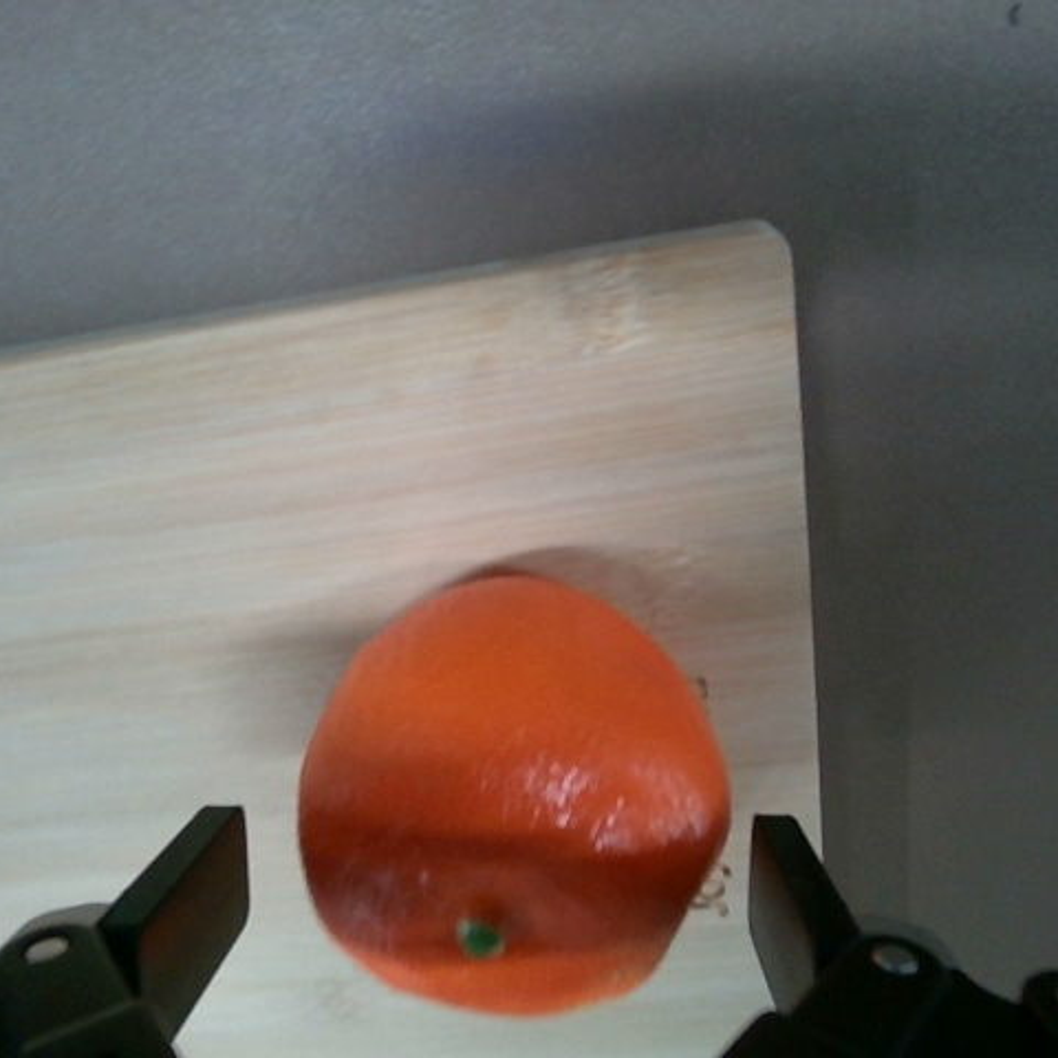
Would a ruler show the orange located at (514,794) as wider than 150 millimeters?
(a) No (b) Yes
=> (a) No
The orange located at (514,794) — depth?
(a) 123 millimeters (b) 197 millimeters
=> (a) 123 millimeters
